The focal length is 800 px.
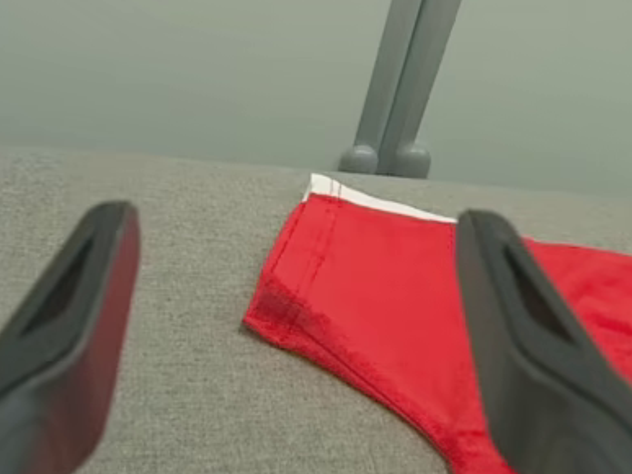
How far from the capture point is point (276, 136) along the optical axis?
0.756 meters

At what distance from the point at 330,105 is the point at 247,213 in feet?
1.258

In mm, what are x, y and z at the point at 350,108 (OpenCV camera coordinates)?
(32, -124, 765)

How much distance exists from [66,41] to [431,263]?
0.395m

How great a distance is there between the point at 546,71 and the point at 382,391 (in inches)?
23.21

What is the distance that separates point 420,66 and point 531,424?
27.65 inches

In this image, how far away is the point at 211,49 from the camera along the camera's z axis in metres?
0.674

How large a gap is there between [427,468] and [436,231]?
0.471ft

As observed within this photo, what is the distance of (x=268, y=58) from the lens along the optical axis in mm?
700

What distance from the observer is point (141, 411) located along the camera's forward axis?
0.884ft

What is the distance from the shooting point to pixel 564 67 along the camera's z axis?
80.3 cm

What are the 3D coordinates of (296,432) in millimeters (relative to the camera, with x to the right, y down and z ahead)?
(-7, 67, 278)

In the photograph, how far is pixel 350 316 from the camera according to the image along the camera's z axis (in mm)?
316

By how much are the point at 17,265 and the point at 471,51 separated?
0.560 m

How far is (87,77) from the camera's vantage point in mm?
646

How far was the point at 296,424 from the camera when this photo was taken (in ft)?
0.920

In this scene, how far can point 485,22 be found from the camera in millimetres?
754

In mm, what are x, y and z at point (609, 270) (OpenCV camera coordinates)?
(135, 15, 377)
